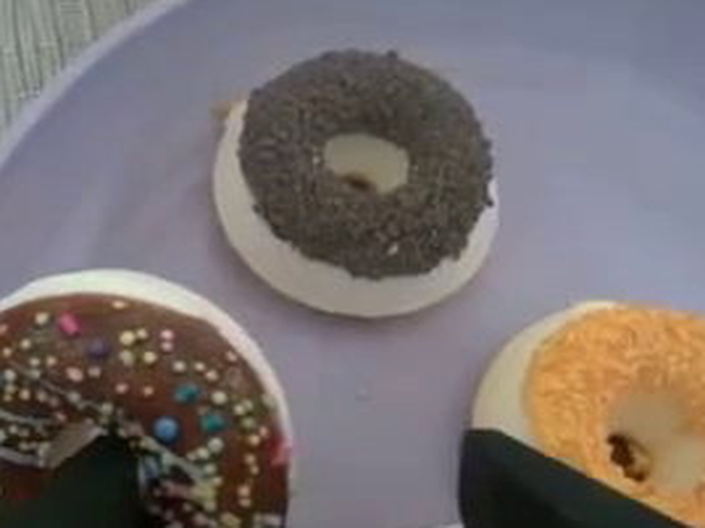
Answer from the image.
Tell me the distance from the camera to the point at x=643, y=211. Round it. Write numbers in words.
Seven inches
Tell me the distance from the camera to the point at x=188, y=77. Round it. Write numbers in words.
Six inches
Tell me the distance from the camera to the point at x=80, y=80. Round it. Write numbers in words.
Five inches
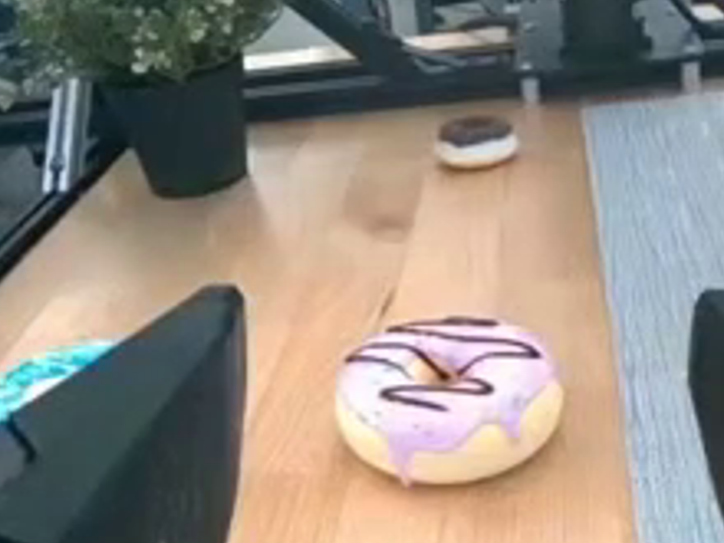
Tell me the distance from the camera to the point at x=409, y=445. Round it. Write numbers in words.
Fifteen inches
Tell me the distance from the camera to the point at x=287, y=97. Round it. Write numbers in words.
Thirty inches
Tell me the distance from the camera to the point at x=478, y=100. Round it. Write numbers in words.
Twenty-nine inches
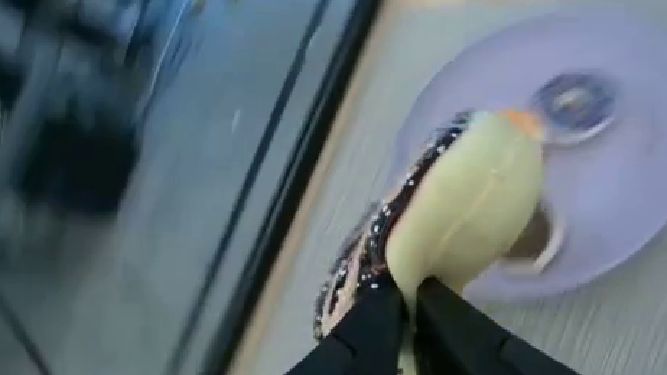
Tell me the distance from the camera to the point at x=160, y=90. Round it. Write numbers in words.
One hundred six inches
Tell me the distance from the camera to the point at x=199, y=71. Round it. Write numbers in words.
Ninety-eight inches
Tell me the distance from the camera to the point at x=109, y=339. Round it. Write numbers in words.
Eighty-three inches
